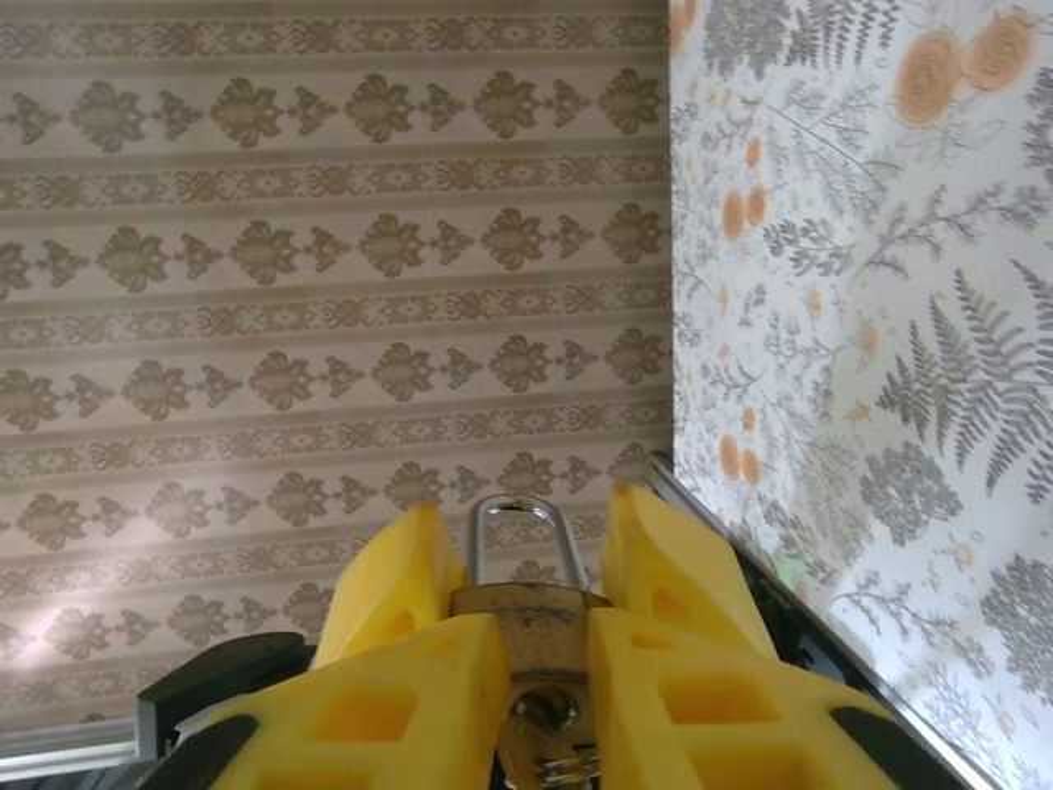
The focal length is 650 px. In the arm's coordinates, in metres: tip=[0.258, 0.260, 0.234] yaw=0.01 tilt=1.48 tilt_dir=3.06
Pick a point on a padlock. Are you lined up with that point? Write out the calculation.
Padlock: pixel (527, 634)
Spot straight below the gripper: (539, 639)
Error right in the image ≈ -0.001 m
Error up in the image ≈ -0.001 m
Image right, in the arm's axes = (cos(yaw), sin(yaw)) = (cos(0.01), sin(0.01)) = (1.000, 0.010)
Image up, in the arm's axes = (-sin(yaw), cos(yaw)) = (-0.010, 1.000)
Move = error right × image right + error up × image up = -0.001 × (1.000, 0.010) + (-0.001) × (-0.010, 1.000) = (-0.001, -0.001) m
Goal = tip + move = (0.258, 0.260) + (-0.001, -0.001) = (0.257, 0.259) m
Length of the move = √((-0.001)² + (-0.001)²) = 0.001 m
Lined up (within 0.02 m)? 0.001 < 0.02, so yes
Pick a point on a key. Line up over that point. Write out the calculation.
Key: pixel (560, 761)
Spot straight below the gripper: (539, 639)
Error right in the image ≈ 0.006 m
Error up in the image ≈ -0.019 m
Image right, in the arm's axes = (cos(yaw), sin(yaw)) = (cos(0.01), sin(0.01)) = (1.000, 0.010)
Image up, in the arm's axes = (-sin(yaw), cos(yaw)) = (-0.010, 1.000)
Move = error right × image right + error up × image up = 0.006 × (1.000, 0.010) + (-0.019) × (-0.010, 1.000) = (0.006, -0.019) m
Goal = tip + move = (0.258, 0.260) + (0.006, -0.019) = (0.264, 0.241) m
Length of the move = √(0.006² + (-0.019)²) = 0.01992 m
Lined up before moving (within 0.02 m)? 0.01992 < 0.02, so yes
